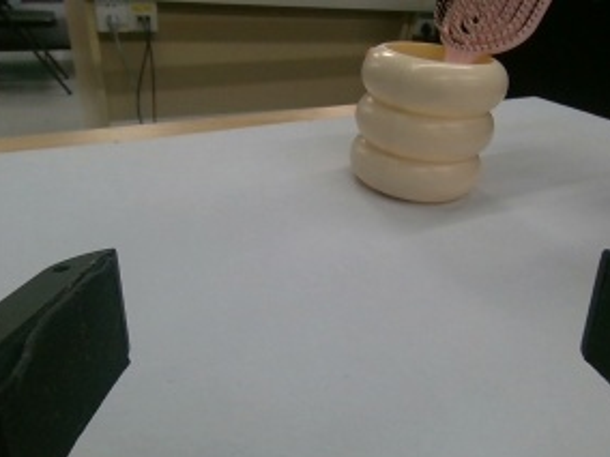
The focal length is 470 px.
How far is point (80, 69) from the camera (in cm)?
162.6
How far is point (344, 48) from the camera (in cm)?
167.5
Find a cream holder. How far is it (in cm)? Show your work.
Location: (424, 112)
Edge pixels: (358, 108), (490, 137)
Span in the image = √((490 − 358)² + (137 − 108)²) = 135 px
Real span ≈ 9.7 cm
Depth = focal length × real span ÷ span in the image = 470 × 9.7 ÷ 135 = 33.8 cm
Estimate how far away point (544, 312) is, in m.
0.25
